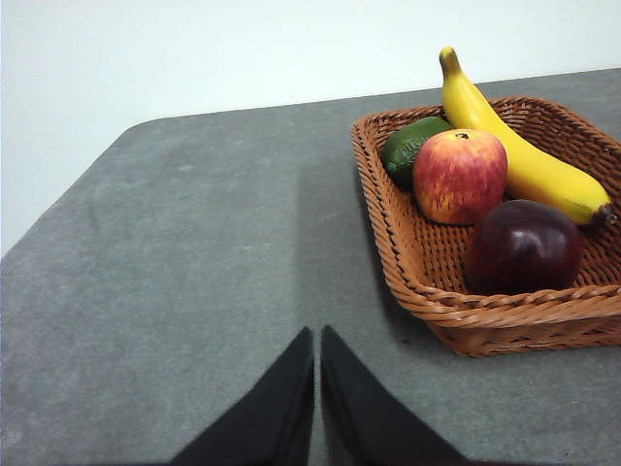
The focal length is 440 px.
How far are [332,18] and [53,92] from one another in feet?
1.421

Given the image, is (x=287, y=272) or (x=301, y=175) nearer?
(x=287, y=272)

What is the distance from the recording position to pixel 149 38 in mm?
640

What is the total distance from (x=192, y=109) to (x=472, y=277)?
0.558 m

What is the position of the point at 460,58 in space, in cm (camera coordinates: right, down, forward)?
(21.9, -26.9, 68.1)

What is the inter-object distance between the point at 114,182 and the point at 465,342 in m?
0.433

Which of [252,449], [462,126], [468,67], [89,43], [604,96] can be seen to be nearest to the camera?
[252,449]

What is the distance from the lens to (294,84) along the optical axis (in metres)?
0.685

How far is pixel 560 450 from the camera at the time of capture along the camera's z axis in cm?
20.5

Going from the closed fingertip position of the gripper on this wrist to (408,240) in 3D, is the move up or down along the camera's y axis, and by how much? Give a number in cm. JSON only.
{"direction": "up", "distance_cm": 2.5}

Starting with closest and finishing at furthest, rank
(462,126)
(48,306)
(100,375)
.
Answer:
(100,375)
(48,306)
(462,126)

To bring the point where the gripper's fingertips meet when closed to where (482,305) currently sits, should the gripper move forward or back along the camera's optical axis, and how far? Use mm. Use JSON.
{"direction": "forward", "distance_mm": 82}

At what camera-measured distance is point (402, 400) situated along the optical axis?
235 mm

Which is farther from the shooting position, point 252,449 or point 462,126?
point 462,126

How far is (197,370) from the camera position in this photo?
10.45 inches

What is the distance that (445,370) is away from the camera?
0.249 meters

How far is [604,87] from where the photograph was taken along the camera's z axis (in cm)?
62.6

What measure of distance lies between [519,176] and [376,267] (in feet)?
0.436

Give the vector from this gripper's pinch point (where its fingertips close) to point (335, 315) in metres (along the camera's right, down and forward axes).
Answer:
(0.011, 0.025, 0.170)

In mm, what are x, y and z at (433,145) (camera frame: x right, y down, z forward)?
(86, -66, 328)

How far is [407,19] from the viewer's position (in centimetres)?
64.5

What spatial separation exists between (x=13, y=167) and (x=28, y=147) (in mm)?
49

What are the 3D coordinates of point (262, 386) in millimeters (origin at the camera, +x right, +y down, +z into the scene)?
(-11, 31, 89)

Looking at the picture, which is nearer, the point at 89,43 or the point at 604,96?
the point at 604,96

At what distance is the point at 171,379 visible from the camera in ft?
0.858

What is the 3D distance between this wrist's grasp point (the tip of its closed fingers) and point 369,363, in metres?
0.144

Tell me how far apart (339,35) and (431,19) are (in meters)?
0.136
